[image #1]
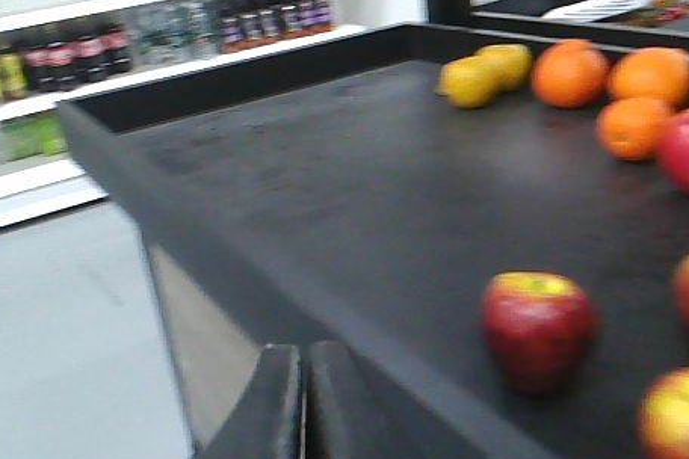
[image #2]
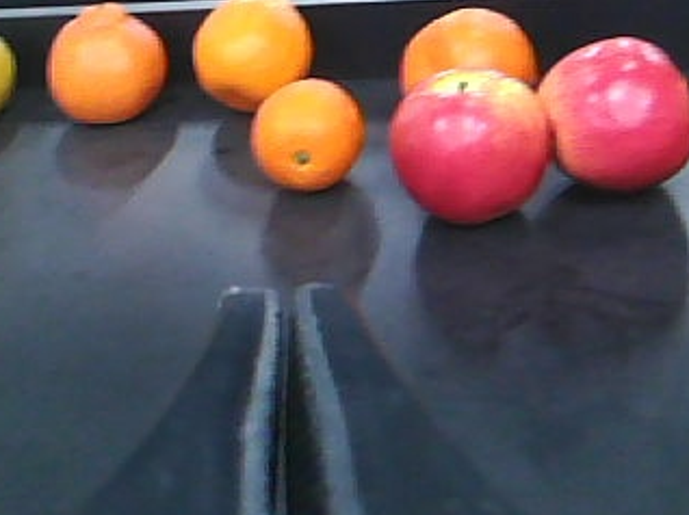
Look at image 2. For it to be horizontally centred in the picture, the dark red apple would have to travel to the left.
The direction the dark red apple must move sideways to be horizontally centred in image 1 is left.
